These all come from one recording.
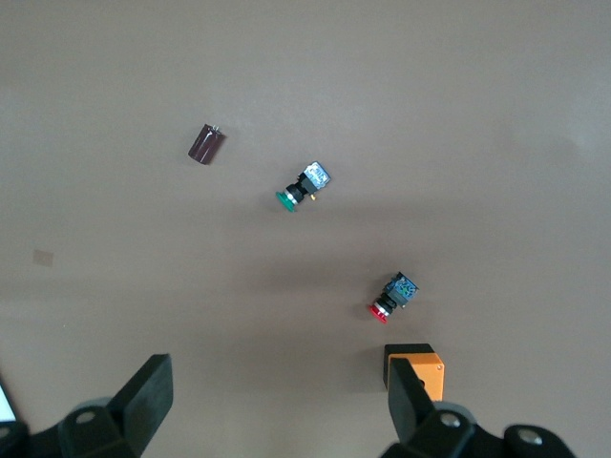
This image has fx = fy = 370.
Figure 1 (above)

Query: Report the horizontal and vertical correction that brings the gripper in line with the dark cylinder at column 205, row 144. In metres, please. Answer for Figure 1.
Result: left: 0.130, up: 0.139
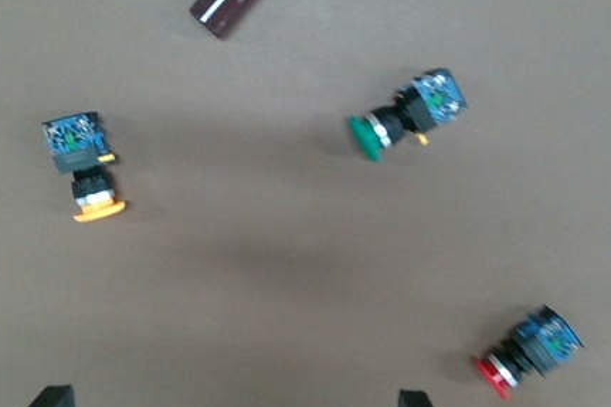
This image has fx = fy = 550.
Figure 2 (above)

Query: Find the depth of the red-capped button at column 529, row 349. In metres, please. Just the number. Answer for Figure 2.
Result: 0.434
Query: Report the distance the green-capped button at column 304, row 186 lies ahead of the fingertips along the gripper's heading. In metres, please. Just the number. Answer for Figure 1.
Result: 0.379
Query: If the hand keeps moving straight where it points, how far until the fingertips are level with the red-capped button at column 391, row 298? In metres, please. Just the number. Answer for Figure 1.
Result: 0.394
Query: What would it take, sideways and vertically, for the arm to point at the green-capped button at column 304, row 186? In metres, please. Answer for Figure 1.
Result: right: 0.009, up: 0.080
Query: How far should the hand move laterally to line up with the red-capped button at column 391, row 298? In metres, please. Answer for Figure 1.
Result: right: 0.143
